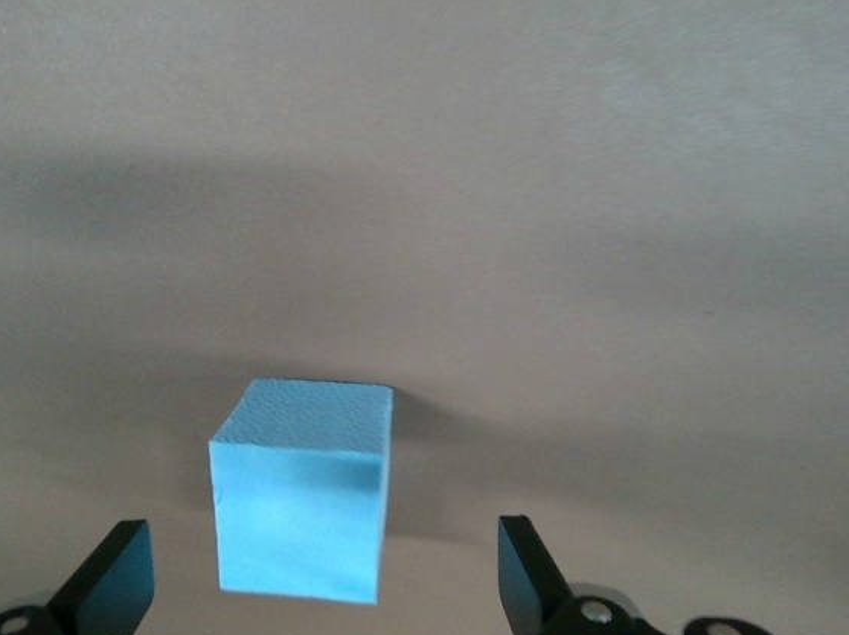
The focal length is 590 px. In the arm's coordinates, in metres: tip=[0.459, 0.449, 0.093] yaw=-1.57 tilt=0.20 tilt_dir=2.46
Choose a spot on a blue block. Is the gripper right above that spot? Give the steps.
Blue block: at (301, 489)
Where the gripper would land: (340, 481)
Offset right in the picture ≈ -0.012 m
Offset up in the picture ≈ -0.003 m
Picture right, in the arm's axes = (cos(yaw), sin(yaw)) = (cos(-1.57), sin(-1.57)) = (0.001, -1.000)
Picture up, in the arm's axes = (-sin(yaw), cos(yaw)) = (1.000, 0.001)
Move = offset right × picture right + offset up × picture up = -0.012 × (0.001, -1.000) + (-0.003) × (1.000, 0.001) = (-0.003, 0.012) m
Target = tip + move = (0.459, 0.449) + (-0.003, 0.012) = (0.456, 0.461) m
Distance to move = √((-0.003)² + 0.012²) = 0.012 m
Lined up (within 0.02 m)? 0.012 < 0.02, so yes
